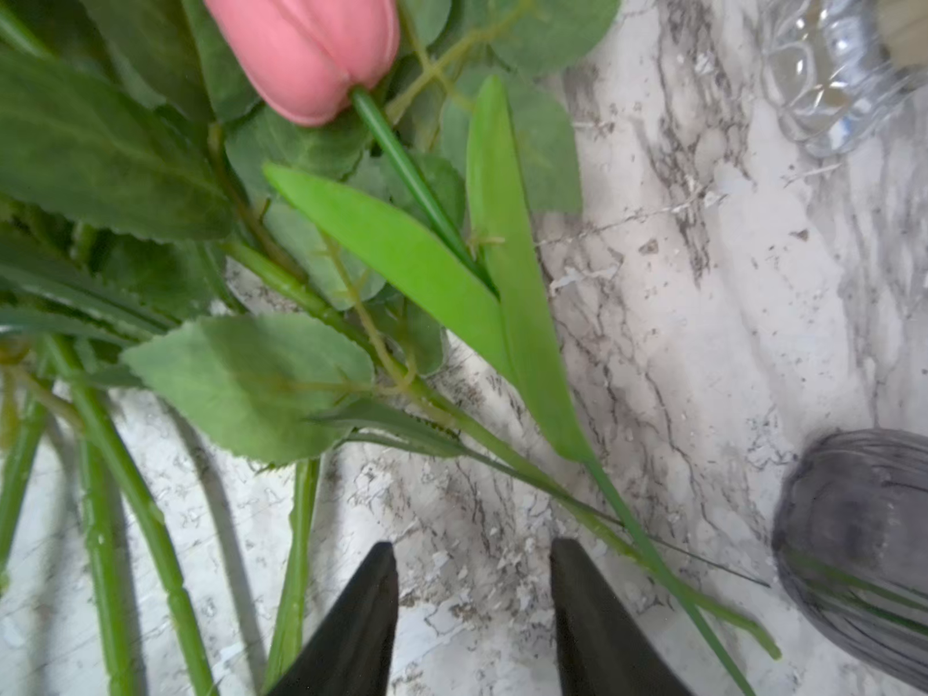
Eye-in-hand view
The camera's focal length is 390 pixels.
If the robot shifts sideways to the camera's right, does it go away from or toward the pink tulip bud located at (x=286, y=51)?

away from

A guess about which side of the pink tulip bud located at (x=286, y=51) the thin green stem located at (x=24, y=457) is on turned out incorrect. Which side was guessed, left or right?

right

